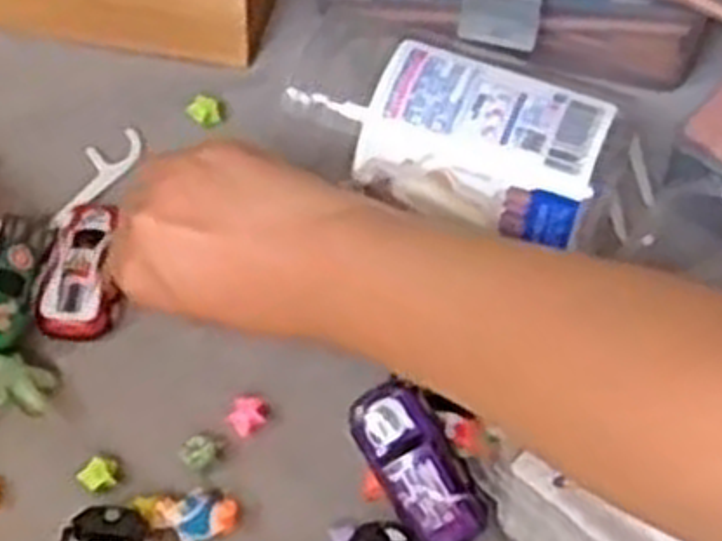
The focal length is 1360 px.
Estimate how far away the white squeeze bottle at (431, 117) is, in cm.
54.6
